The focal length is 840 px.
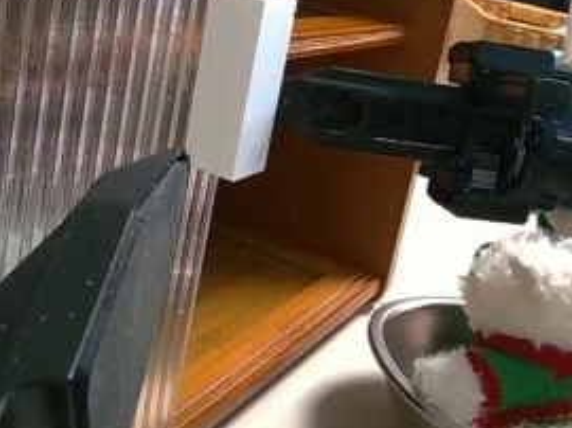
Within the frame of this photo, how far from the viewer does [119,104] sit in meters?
0.24

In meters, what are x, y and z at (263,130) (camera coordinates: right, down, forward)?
(-0.006, -0.027, 0.262)

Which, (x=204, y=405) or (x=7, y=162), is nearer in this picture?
(x=7, y=162)

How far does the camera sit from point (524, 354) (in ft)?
1.22

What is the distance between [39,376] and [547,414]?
0.34 metres

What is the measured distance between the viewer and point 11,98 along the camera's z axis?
0.675 feet

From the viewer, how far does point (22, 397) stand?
0.07 metres

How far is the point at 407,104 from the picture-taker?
11.03 inches

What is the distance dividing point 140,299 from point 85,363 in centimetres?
1.7

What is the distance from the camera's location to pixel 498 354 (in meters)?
0.38

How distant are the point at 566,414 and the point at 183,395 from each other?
0.556 ft

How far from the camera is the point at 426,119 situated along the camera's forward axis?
0.928 ft

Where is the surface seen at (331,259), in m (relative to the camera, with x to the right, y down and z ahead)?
(0.030, 0.028, 0.525)

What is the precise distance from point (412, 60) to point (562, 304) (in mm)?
173

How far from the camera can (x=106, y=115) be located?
23.8cm

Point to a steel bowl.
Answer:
(416, 350)

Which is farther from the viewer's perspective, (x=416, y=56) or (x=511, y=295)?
(x=416, y=56)

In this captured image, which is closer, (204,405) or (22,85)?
(22,85)

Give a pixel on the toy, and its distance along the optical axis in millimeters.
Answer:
[537, 337], 363 millimeters
